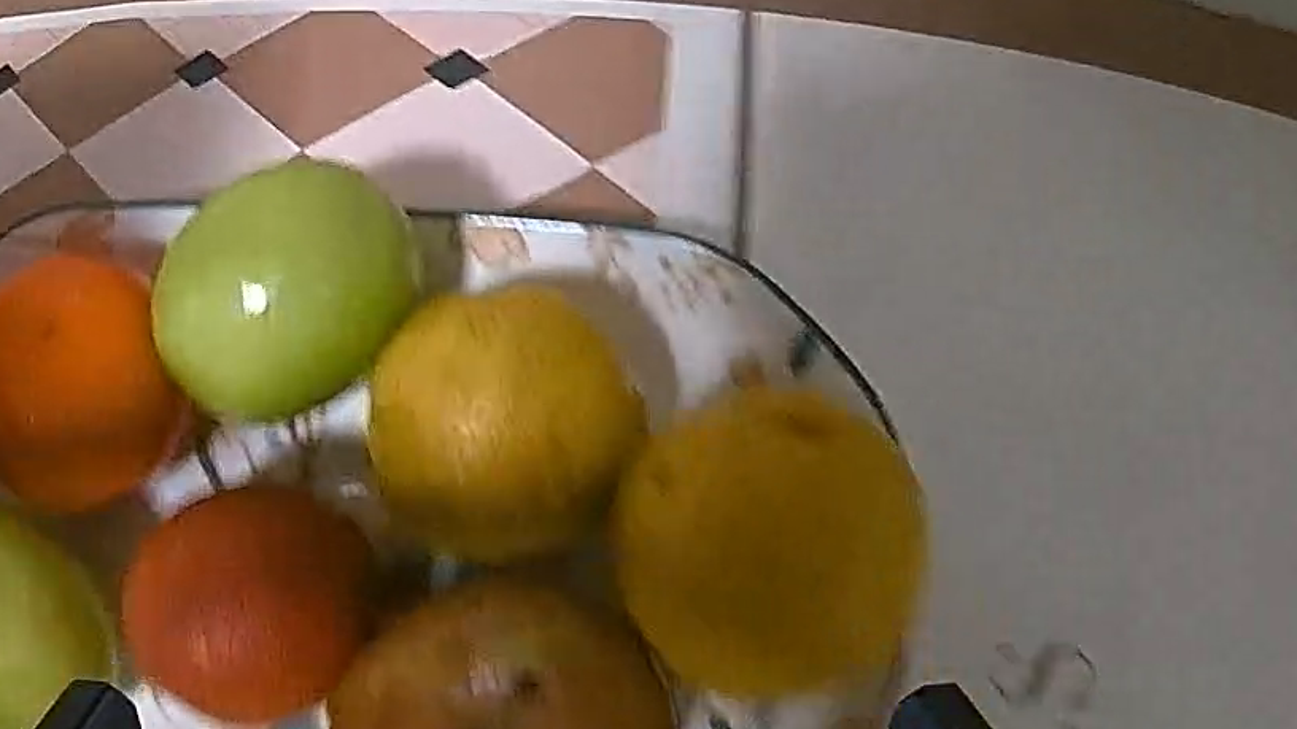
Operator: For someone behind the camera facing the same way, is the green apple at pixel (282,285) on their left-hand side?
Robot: yes
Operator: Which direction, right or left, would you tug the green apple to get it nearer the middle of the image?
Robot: right
